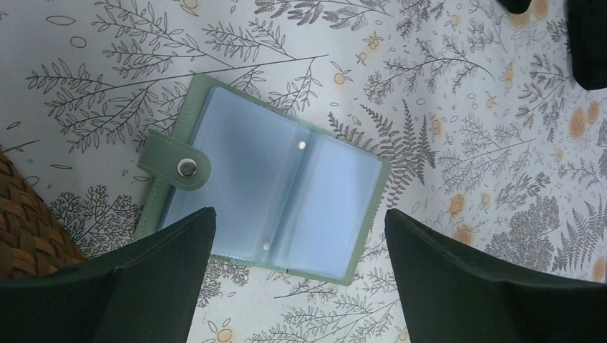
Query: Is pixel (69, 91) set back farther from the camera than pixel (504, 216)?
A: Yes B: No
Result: B
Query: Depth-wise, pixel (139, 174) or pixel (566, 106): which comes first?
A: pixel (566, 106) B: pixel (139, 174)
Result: B
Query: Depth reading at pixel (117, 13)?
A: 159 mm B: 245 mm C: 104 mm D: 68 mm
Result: A
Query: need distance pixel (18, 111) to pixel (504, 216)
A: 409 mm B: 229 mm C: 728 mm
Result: A
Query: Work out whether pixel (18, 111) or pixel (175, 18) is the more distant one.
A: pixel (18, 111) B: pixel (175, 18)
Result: B
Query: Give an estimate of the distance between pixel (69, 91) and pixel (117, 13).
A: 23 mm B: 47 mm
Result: B
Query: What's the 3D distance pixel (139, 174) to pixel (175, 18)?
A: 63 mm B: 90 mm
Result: B
